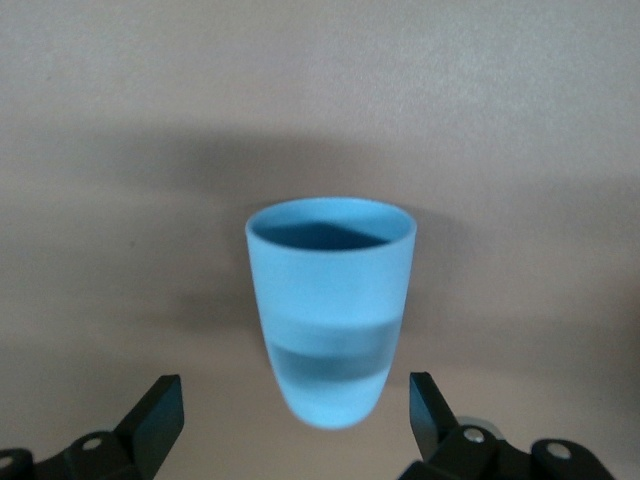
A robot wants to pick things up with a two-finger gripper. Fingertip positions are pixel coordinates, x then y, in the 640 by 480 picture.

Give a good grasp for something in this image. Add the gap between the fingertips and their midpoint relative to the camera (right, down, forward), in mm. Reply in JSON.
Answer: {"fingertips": [[252, 319], [413, 317]], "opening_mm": 87, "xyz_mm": [5, 41, 208]}

